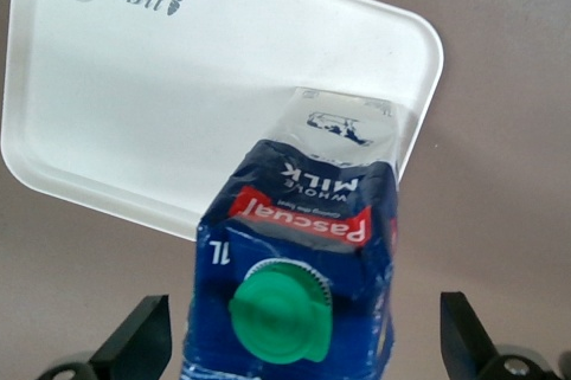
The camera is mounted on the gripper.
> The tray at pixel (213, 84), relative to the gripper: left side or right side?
Left, that's it.
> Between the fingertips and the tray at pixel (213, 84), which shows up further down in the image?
The fingertips are further down in the image.
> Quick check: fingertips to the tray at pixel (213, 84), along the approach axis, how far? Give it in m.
About 0.185 metres, forward only.
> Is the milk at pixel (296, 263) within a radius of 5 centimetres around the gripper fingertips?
Yes.
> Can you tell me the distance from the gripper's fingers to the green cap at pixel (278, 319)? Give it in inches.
My estimate: 1.1 inches.
